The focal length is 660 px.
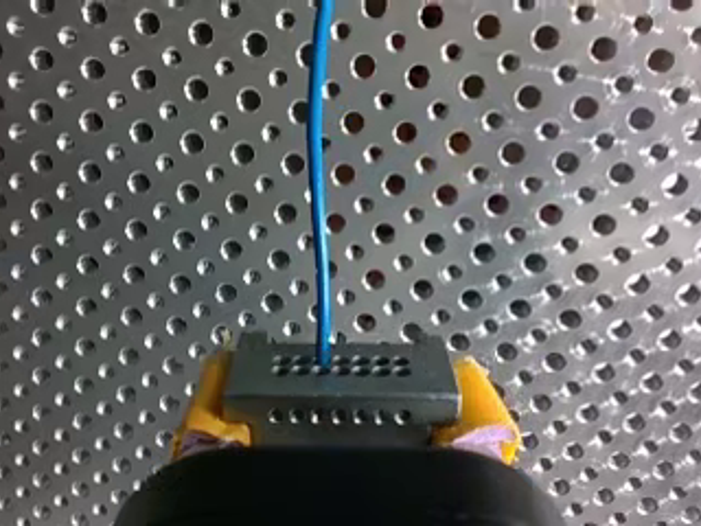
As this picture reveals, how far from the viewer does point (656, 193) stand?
0.248m

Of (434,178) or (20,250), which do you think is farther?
(20,250)

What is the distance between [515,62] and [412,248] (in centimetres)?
7.8

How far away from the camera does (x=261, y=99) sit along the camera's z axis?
0.248 meters

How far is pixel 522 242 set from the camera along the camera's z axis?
0.850ft

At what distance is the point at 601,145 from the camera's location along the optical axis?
9.69 inches

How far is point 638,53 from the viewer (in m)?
0.232

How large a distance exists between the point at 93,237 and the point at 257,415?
0.617ft

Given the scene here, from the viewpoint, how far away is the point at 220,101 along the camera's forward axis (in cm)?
25.0

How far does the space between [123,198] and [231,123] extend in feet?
0.183

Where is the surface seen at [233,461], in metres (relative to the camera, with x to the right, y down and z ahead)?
(-0.014, 0.024, 0.081)

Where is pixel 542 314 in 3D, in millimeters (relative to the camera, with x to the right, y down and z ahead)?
(78, 21, 269)

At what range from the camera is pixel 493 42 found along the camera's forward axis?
235 mm

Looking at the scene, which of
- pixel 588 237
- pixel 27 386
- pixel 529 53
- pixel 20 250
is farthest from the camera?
pixel 27 386

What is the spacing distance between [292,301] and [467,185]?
3.39 inches

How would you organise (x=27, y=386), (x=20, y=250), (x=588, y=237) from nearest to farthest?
(x=588, y=237) → (x=20, y=250) → (x=27, y=386)

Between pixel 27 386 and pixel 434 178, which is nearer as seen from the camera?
pixel 434 178

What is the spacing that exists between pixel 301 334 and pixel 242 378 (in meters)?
0.166

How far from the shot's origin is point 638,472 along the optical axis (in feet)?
0.956

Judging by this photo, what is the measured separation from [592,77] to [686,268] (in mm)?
83

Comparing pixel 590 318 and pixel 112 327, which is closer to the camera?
pixel 590 318

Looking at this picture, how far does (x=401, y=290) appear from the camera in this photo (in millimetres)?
271

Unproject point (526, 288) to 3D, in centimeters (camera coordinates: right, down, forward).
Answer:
(7.0, 1.0, 26.6)
